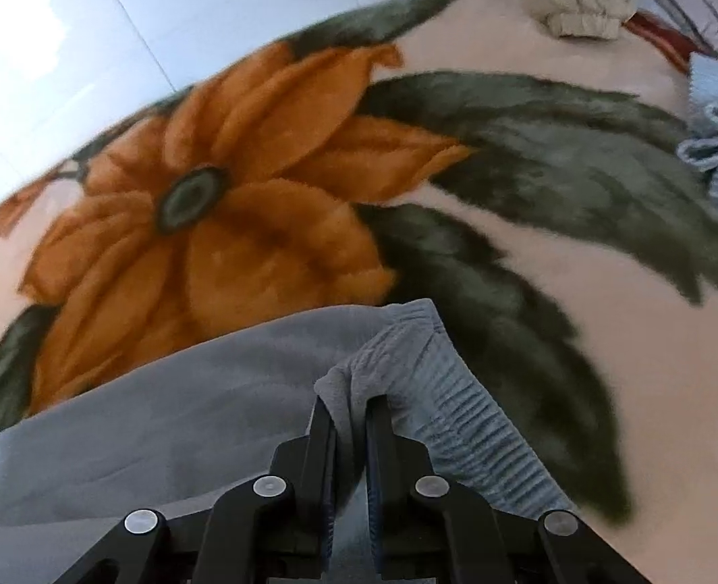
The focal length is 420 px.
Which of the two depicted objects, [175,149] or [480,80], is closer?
[480,80]

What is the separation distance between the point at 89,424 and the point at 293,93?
0.35 meters

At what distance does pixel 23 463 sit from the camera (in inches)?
8.77

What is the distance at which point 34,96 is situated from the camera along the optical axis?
0.46 meters

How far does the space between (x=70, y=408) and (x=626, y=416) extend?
0.34 m

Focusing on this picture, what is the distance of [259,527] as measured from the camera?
0.07m

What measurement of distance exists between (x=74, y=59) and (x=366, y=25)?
45.3cm

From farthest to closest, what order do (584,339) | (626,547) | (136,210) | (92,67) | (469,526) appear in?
(92,67)
(136,210)
(584,339)
(626,547)
(469,526)

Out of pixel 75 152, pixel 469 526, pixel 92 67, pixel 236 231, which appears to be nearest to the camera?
pixel 469 526

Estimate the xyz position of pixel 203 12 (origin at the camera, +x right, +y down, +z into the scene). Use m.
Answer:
(-0.232, -0.421, 0.490)

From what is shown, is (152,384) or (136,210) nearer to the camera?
(152,384)

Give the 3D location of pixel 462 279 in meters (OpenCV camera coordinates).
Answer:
(0.055, -0.007, 0.216)

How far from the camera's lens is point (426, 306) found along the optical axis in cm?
19.3

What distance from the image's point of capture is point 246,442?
0.20m

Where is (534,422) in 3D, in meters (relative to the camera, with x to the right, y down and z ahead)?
(0.075, 0.055, 0.159)

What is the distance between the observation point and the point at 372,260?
0.24 metres

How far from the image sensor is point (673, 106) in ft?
0.81

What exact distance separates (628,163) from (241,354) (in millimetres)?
273

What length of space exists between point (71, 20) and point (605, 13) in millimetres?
689

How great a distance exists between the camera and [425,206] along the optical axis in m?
0.26

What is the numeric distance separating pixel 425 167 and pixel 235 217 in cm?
16.0

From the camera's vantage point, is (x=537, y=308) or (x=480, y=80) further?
(x=480, y=80)

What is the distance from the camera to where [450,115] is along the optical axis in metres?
0.32
